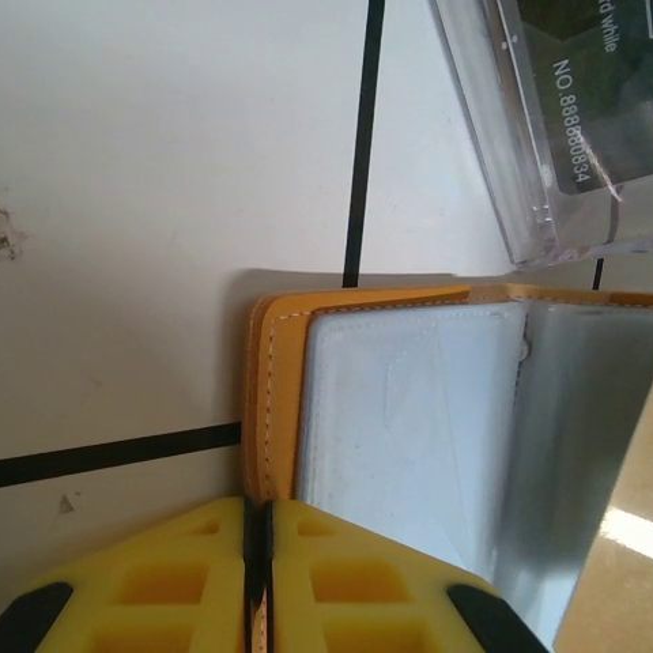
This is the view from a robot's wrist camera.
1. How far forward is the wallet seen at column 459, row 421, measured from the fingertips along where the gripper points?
Close to 2.7 centimeters.
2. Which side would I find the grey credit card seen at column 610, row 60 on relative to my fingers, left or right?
Right!
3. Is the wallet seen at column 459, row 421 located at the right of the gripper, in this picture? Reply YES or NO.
YES
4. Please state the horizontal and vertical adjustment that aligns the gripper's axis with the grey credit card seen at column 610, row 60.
Go 6.9 centimeters right and 7.3 centimeters up.
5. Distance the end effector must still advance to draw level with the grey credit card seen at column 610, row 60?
About 4.9 centimeters along the axis.
